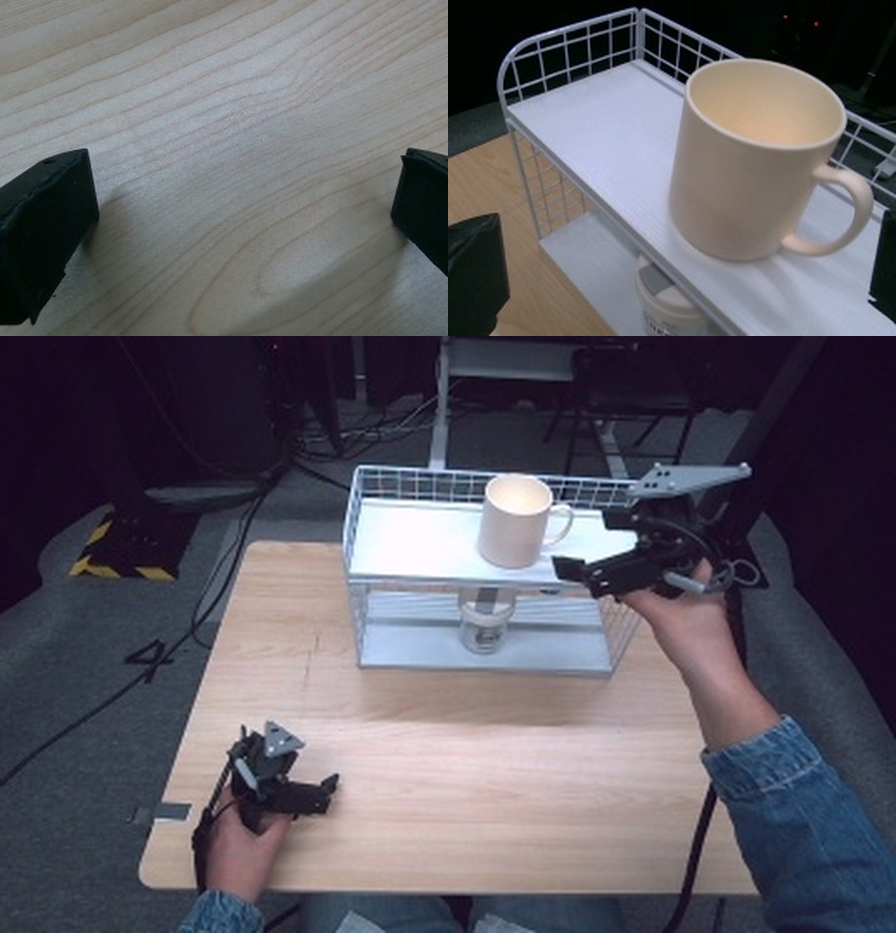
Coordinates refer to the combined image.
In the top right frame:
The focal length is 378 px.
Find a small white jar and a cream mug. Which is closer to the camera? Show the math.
Small white jar: pixel (666, 312), depth ~ 29.2 cm
Cream mug: pixel (753, 162), depth ~ 16.7 cm
Comparison: 16.7 < 29.2
Answer: cream mug
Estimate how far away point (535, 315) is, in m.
0.41
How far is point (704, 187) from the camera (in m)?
0.19
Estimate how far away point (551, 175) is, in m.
0.55
